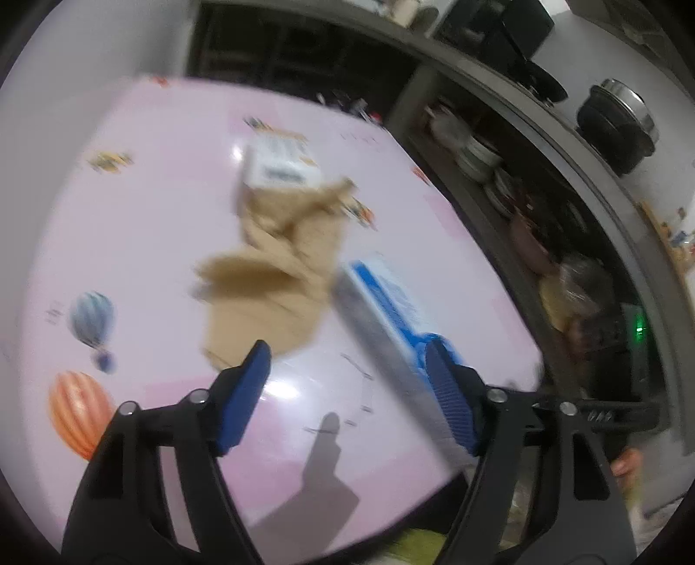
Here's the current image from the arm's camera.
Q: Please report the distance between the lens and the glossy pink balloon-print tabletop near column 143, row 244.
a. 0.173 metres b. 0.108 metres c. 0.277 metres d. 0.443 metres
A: a.
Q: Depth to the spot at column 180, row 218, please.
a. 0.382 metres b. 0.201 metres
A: b.
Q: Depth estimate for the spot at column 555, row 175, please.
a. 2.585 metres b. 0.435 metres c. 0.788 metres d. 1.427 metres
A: c.
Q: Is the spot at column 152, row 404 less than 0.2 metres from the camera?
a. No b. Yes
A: b.
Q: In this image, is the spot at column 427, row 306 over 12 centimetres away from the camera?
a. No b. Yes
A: b.
